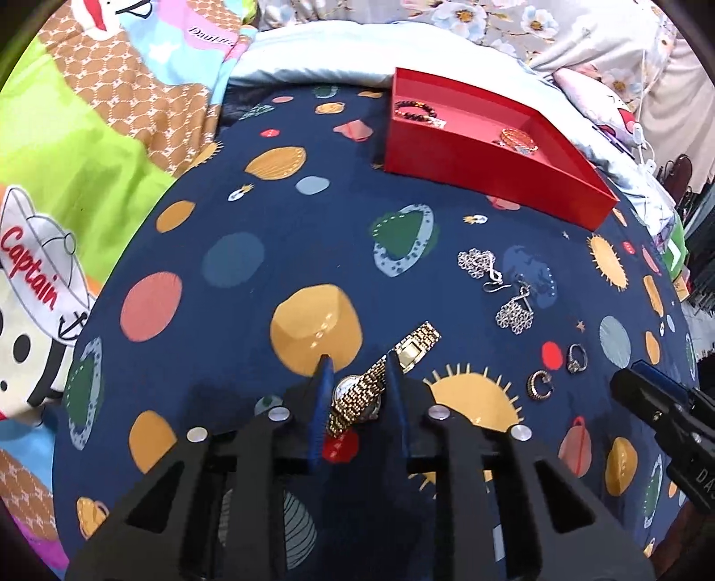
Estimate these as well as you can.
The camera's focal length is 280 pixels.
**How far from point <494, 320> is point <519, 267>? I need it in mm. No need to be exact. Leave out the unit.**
54

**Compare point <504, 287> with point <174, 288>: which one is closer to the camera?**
point <174, 288>

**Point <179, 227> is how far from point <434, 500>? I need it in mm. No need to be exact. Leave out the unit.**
227

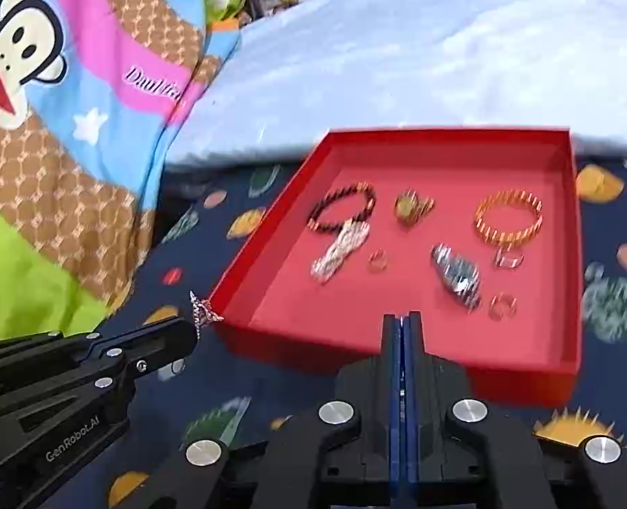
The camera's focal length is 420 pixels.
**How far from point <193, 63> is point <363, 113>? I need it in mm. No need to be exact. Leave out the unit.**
387

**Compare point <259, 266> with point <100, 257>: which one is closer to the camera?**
point <259, 266>

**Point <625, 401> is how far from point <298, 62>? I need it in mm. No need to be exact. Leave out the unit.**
638

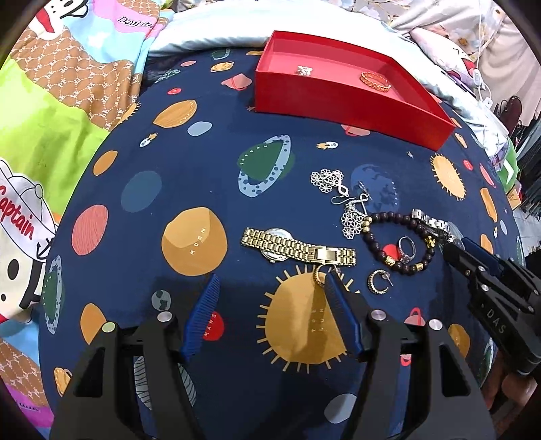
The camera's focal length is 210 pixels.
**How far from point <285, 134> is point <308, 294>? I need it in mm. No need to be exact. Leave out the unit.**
141

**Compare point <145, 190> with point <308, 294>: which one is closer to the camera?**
point <308, 294>

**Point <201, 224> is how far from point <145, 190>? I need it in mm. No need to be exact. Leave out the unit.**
62

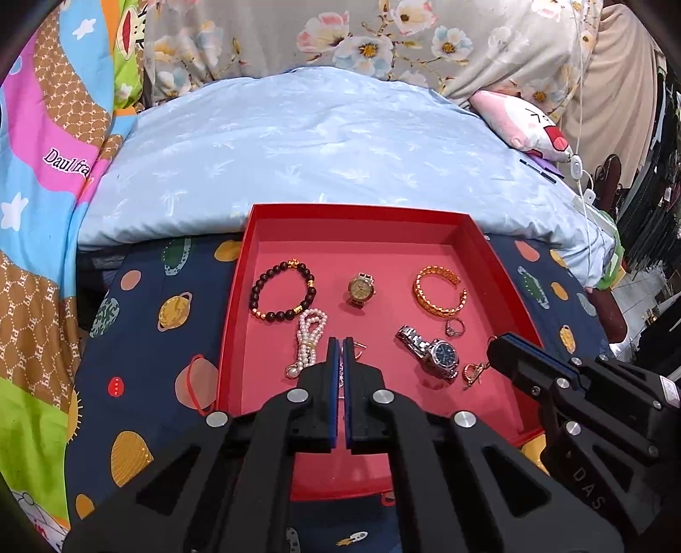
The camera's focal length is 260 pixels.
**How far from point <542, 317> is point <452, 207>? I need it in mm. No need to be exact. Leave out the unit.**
182

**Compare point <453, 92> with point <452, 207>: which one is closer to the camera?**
point <452, 207>

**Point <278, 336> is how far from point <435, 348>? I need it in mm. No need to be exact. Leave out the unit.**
126

